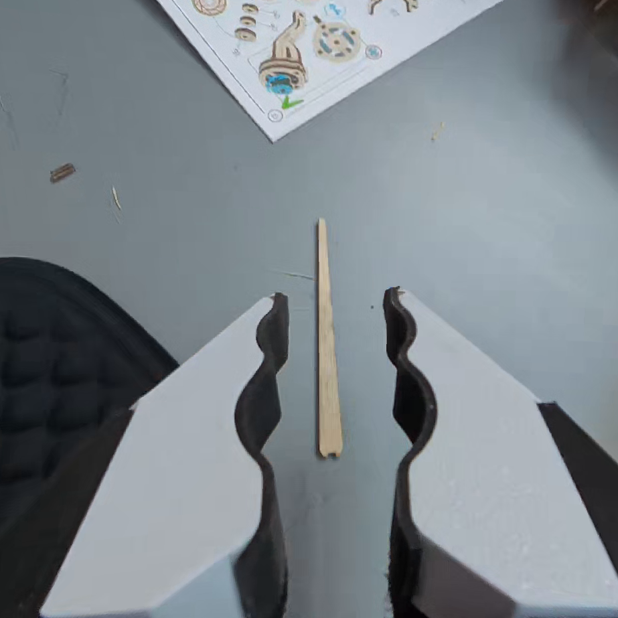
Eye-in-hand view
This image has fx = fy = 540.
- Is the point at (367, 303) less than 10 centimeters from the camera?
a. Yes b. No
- b
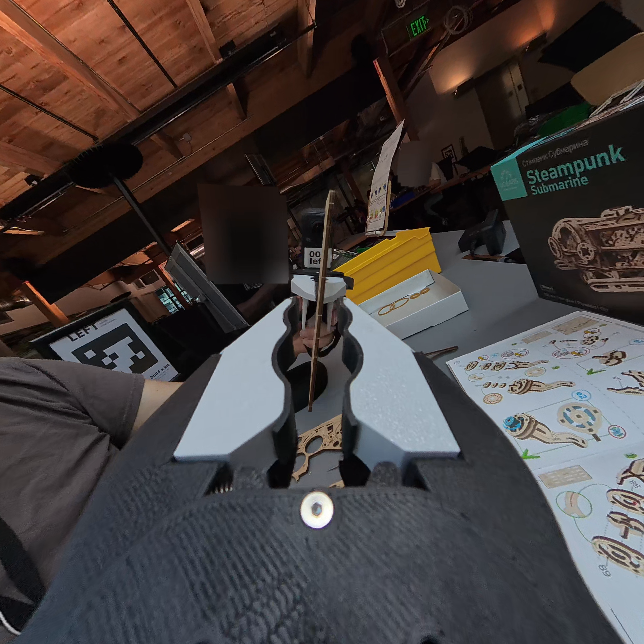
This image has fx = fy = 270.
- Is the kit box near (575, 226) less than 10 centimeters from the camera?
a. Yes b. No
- b
